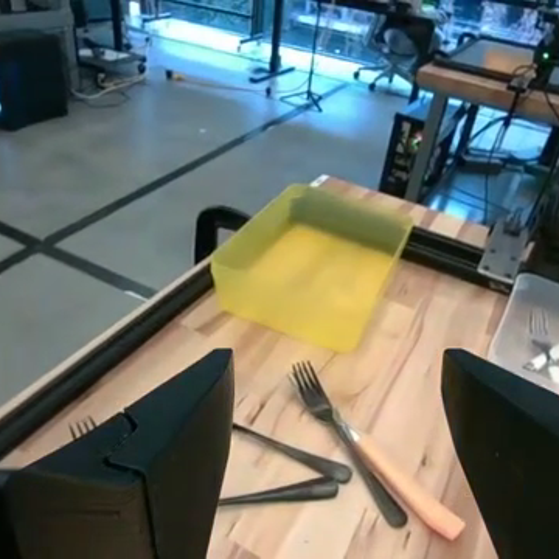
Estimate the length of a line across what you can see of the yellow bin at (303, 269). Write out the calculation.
True size ≈ 20.3 cm
Opposite edges: (236, 234), (383, 288)
Size in the image = √((383 - 236)² + (288 - 234)²) = 157 px
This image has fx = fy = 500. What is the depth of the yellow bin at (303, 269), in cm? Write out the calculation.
Depth = focal length × true size / size in the image = 500 × 20.3 / 157 = 64.6 cm
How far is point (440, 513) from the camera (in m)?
0.39
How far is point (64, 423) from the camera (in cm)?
43.3
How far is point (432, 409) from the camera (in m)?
0.50
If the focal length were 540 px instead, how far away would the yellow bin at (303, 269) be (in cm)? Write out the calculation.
Depth = focal length × true size / size in the image = 540 × 20.3 / 157 = 69.8 cm
